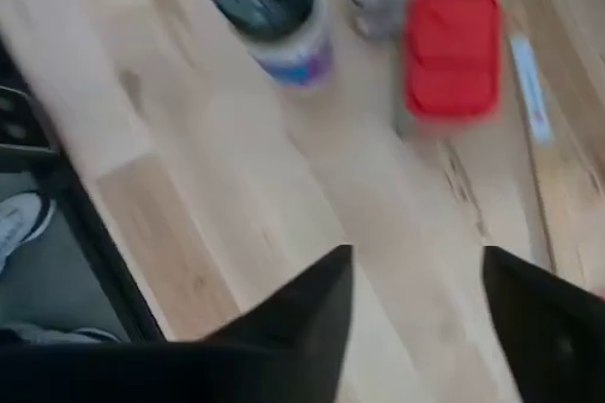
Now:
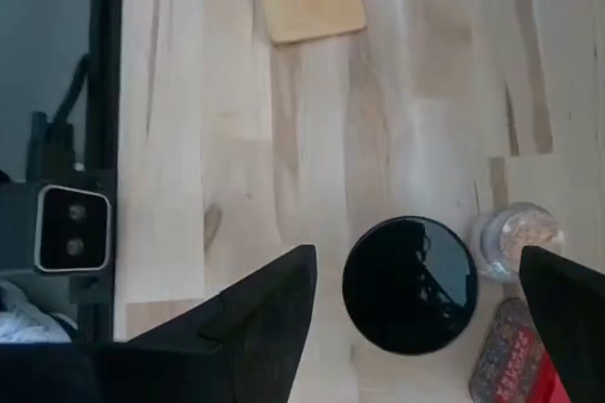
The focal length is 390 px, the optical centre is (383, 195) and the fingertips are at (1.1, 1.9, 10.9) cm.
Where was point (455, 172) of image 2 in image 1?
out of view
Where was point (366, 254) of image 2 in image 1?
out of view
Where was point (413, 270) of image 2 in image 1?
out of view
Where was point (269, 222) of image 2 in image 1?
[184, 73]
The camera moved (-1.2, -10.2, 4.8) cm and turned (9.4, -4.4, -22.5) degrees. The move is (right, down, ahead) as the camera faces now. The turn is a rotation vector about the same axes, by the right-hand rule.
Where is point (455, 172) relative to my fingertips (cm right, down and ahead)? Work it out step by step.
Match in image 1: out of view, so can't triangulate
Depth ≈ 24.4 cm
Right of the camera = (x - centre x) · depth / focal length = (455 - 383) · 24.4 / 390 = 4.5 cm
Down from the camera = (y - centre y) · depth / focal length = (172 - 195) · 24.4 / 390 = -1.4 cm
Offset = (right, down, depth) - fingertips = (4.5, -1.4, 24.4) - (1.1, 1.9, 10.9) = (3.4, -3.3, 13.5) cm
Between the fingers? no
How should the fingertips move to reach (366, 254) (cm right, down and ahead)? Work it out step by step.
Match in image 1: out of view, so can't triangulate
Depth ≈ 12.4 cm
Right of the camera = (x - centre x) · depth / focal length = (366 - 383) · 12.4 / 390 = -0.5 cm
Down from the camera = (y - centre y) · depth / focal length = (254 - 195) · 12.4 / 390 = 1.9 cm
Offset = (right, down, depth) - fingertips = (-0.5, 1.9, 12.4) - (1.1, 1.9, 10.9) = (-1.6, 0.0, 1.5) cm
Between the fingers? maybe
